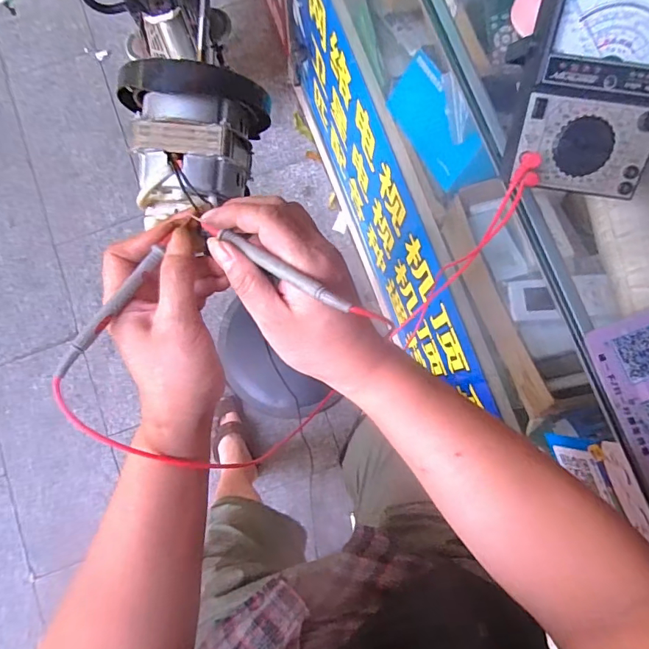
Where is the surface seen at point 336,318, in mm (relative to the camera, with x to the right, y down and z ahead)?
(8, -4, 304)

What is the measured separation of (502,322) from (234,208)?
0.39 meters

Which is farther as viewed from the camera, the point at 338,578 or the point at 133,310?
the point at 338,578

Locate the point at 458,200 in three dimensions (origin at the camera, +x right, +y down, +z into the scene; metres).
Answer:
(0.185, -0.172, 0.641)

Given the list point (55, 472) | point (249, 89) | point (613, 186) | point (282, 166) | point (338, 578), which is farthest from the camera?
point (282, 166)

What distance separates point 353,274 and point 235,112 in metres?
1.20

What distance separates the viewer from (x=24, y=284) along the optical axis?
1427 mm

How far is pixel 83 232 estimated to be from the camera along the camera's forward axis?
56.70 inches

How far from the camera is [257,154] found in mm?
1568

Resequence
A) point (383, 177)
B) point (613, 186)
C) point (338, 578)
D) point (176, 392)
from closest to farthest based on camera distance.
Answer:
point (176, 392) < point (613, 186) < point (338, 578) < point (383, 177)

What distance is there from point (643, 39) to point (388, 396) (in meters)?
0.34

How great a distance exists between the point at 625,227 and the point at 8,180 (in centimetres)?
173.3

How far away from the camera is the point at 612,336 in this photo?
1.348 feet

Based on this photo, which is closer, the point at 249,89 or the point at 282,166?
the point at 249,89

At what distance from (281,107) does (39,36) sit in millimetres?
912

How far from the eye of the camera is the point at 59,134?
1.53m

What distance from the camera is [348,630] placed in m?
0.41

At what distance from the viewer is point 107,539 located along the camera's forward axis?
299 millimetres

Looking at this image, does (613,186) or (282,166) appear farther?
(282,166)

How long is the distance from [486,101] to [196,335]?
365 millimetres

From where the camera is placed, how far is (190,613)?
0.32 metres

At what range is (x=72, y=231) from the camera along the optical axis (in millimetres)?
1449

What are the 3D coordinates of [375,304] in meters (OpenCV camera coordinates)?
(0.165, -0.065, 1.487)
